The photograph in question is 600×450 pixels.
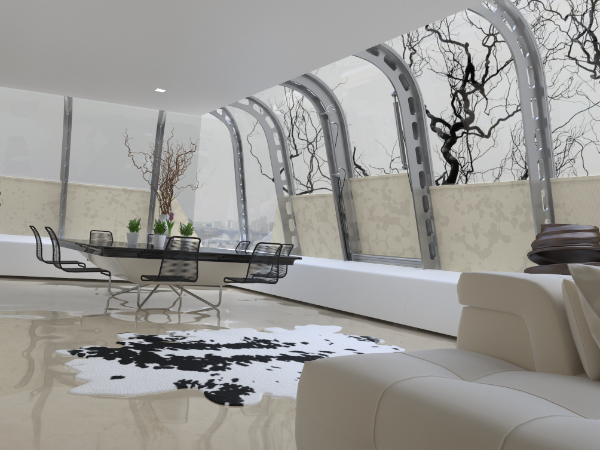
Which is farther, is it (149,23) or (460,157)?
(460,157)

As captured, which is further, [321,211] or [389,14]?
[321,211]

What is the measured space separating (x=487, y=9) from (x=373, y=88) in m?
2.25

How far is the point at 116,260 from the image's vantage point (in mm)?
5902

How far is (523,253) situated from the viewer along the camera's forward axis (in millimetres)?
5577

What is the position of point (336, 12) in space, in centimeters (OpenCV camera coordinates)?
(31, -180, 449)

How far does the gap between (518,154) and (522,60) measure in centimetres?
96

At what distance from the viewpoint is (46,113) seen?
901 cm

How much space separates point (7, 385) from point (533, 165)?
15.3 feet

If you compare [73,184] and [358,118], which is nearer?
[358,118]

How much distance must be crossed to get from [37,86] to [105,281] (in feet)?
12.0

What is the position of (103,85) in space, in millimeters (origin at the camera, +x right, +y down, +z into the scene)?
(-2694, -1913, 7243)

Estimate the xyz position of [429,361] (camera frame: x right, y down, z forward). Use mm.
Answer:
(528, 556, 2163)

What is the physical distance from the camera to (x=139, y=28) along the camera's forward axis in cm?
515

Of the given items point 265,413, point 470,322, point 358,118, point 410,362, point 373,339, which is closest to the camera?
point 410,362

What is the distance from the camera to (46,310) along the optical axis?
5.79 m

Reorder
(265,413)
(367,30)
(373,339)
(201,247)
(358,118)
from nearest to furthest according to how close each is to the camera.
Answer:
(265,413) < (367,30) < (373,339) < (358,118) < (201,247)

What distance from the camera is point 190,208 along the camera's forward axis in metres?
10.3

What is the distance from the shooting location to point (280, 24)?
482 cm

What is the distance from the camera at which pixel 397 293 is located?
6.44m

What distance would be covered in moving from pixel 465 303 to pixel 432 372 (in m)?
0.72

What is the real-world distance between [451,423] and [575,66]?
4.38 m

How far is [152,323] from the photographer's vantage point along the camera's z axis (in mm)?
5435
